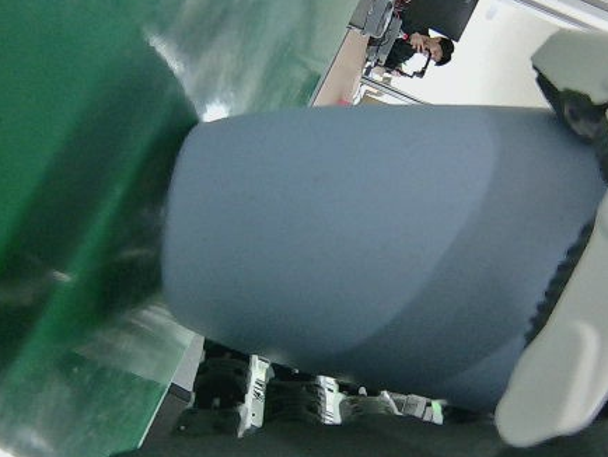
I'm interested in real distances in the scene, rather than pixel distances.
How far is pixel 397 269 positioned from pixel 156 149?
0.198 ft

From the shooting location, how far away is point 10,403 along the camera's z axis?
0.134 meters

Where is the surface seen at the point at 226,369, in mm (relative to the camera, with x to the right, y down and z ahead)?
(-21, 39, 177)

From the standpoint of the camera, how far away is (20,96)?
89 mm

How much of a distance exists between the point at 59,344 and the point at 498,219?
0.098 metres

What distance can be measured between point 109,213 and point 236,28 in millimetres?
57

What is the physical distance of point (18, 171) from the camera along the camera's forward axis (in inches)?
3.82

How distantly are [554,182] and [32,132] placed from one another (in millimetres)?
93

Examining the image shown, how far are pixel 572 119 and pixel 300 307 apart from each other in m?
0.066

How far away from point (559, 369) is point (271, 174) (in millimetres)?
78

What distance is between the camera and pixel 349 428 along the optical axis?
10.1 cm

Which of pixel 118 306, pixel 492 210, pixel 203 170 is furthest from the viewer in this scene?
pixel 118 306

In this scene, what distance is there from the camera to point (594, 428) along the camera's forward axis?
7.3cm

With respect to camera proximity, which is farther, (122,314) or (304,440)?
(122,314)

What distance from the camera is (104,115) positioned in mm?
115

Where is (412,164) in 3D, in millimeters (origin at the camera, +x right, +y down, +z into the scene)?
(22, -13, 131)

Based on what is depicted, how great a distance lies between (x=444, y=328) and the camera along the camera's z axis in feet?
0.427

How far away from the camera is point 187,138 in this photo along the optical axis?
157 mm

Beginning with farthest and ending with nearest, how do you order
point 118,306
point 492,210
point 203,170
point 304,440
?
point 118,306 → point 203,170 → point 492,210 → point 304,440

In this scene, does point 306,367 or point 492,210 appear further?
point 306,367

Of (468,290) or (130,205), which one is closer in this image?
(468,290)

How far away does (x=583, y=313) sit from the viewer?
80 millimetres

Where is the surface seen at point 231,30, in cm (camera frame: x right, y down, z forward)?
(-1.7, -4.8, 15.9)
